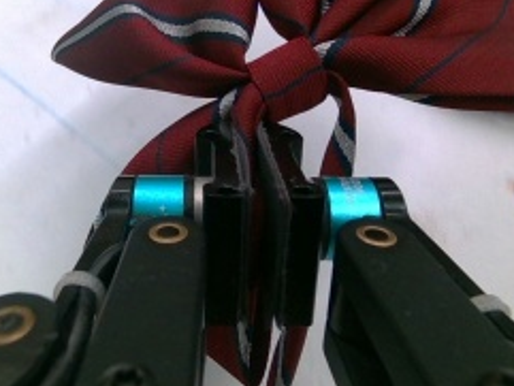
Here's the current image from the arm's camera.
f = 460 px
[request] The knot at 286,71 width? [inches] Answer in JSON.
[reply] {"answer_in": 0.6}
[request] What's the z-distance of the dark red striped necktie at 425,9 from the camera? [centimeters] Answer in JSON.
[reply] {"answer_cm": 10.0}
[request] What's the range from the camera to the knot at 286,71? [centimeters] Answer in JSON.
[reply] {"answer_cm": 9.4}
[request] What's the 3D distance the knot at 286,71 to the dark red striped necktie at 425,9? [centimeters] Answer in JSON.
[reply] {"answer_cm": 3.5}
